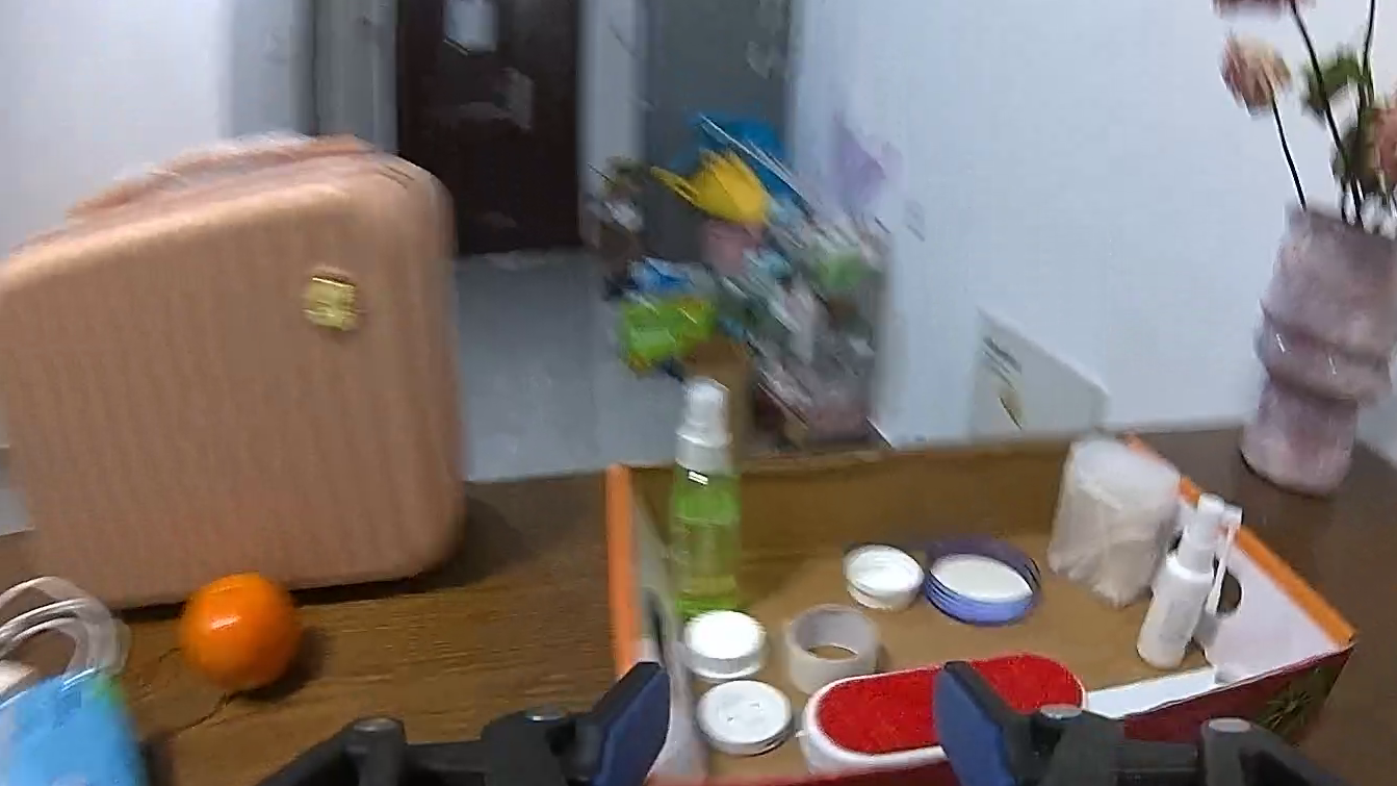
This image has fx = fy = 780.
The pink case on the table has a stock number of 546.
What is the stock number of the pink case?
546
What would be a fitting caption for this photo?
A tabletop with a pink case and an open box of odds and ends.
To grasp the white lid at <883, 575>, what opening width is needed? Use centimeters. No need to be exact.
5
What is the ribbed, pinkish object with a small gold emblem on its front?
It is a small hard-shell case, like a piece of luggage.
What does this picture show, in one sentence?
A gripper is over a wooden table holding a pink case, a round orange fruit, a vase of flowers and an open box of small household items.
